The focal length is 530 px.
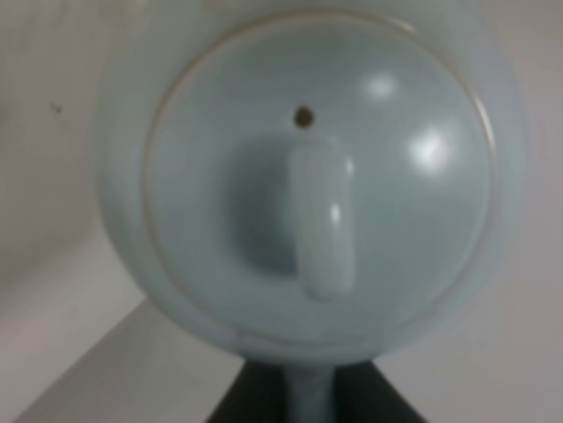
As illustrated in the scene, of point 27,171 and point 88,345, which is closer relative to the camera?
point 27,171

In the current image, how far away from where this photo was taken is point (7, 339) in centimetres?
22.7

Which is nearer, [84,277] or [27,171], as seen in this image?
[27,171]

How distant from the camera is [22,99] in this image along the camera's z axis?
0.16 m

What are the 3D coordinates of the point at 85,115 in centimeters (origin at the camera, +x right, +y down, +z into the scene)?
(-6.6, -3.3, 18.1)

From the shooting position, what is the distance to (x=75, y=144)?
18.6cm

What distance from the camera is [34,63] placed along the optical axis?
15.4 centimetres

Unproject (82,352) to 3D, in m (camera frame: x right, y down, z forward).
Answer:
(-0.106, 0.074, 0.285)

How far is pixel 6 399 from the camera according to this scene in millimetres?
256

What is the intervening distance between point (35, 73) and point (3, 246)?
0.07 metres

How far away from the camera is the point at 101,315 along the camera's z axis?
0.28 metres

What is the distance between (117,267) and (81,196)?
61 mm

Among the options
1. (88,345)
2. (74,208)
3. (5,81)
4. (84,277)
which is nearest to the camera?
(5,81)

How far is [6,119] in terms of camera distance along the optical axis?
159mm

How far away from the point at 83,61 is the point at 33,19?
0.02 metres

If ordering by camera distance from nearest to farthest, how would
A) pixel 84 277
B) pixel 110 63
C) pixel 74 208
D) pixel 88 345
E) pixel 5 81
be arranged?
1. pixel 5 81
2. pixel 110 63
3. pixel 74 208
4. pixel 84 277
5. pixel 88 345

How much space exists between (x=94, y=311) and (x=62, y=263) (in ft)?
0.17

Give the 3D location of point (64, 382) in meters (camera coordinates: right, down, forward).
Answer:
(-0.118, 0.091, 0.291)

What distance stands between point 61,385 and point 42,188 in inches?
5.80

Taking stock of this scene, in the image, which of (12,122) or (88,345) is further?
(88,345)

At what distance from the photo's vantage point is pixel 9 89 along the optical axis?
153 millimetres

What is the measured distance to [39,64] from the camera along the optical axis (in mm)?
155

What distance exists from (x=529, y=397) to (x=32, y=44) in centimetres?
36.3
